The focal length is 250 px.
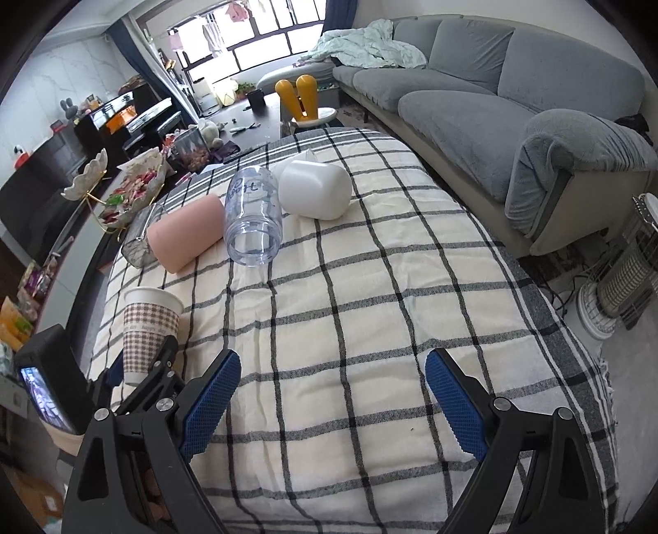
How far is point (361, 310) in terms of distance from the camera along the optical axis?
22.2 centimetres

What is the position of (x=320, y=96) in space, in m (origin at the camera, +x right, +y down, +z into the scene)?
(-0.102, -1.635, 1.780)

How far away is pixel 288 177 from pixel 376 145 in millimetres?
206

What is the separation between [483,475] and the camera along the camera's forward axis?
0.136ft

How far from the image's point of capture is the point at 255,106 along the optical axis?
1.08m

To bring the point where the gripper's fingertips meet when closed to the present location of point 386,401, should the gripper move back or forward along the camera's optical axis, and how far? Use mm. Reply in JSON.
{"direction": "forward", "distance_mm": 45}

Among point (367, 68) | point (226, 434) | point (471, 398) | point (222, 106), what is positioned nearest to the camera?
point (471, 398)

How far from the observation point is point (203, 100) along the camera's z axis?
10.332ft

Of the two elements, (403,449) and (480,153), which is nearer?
(403,449)

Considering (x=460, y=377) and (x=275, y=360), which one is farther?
(x=275, y=360)

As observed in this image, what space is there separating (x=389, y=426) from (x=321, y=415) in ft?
0.17

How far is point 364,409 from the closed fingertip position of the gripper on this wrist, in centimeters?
7.8

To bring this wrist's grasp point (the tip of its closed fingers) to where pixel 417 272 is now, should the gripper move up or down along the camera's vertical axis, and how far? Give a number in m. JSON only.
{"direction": "up", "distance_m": 0.047}

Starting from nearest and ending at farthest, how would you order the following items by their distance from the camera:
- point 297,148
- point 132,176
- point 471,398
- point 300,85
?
point 471,398
point 297,148
point 132,176
point 300,85

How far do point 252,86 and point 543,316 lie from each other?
4863 mm

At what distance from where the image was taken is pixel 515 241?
533mm

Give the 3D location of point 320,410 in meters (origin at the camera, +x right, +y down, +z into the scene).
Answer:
(-0.009, 0.099, 0.179)

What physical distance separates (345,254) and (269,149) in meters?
0.33

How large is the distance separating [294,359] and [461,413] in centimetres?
15.6

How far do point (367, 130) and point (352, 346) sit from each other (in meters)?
0.41

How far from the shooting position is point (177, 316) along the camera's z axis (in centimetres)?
22.7

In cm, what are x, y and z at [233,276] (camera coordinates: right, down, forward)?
(-11.5, -0.7, 27.8)

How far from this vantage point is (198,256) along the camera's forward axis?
314 millimetres

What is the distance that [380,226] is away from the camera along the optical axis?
0.900ft

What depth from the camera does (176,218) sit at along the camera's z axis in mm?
266

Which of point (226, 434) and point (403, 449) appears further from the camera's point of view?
point (226, 434)

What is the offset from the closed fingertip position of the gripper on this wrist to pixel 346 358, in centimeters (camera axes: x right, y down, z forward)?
(1.0, 2.5, 7.1)
